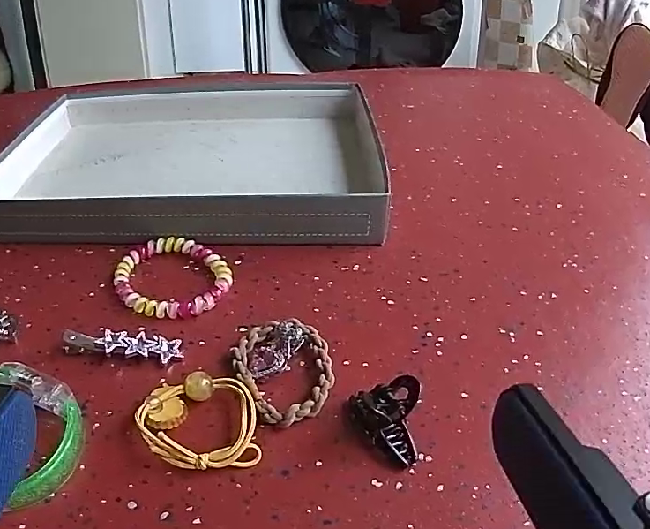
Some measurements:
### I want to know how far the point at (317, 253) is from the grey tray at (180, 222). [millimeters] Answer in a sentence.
The grey tray at (180, 222) lies at a distance from the point at (317, 253) of about 86mm.

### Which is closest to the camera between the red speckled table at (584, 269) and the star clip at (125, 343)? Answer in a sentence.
Of the star clip at (125, 343) and the red speckled table at (584, 269), the one nearer the lens is the star clip.

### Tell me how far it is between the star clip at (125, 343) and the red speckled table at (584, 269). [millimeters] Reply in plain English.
Straight-line distance, the star clip at (125, 343) to the red speckled table at (584, 269): 277mm.

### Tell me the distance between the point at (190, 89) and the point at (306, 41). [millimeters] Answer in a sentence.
Measured in 3D, the distance from the point at (190, 89) to the point at (306, 41) is 999mm.

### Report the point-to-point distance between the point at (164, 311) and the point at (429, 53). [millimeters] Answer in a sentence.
The distance separating the point at (164, 311) and the point at (429, 53) is roughly 1339mm.

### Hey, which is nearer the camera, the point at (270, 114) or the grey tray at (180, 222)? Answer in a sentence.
Between the grey tray at (180, 222) and the point at (270, 114), the nearer to the camera turns out to be the grey tray at (180, 222).

